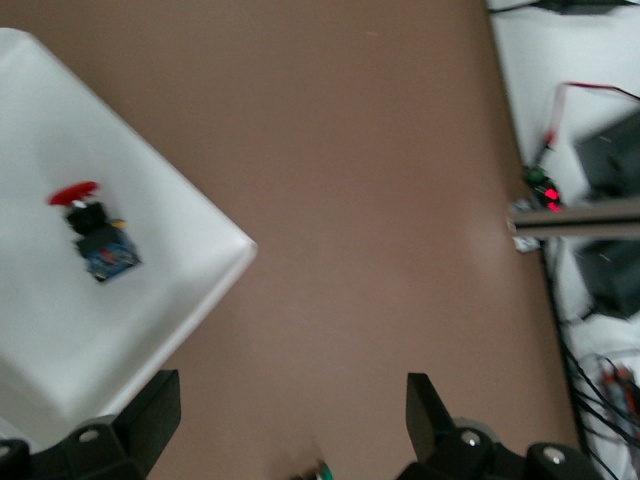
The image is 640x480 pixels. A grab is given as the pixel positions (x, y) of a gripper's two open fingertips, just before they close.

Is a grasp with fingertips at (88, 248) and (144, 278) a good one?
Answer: No

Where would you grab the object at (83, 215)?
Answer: [[71, 248], [134, 223]]

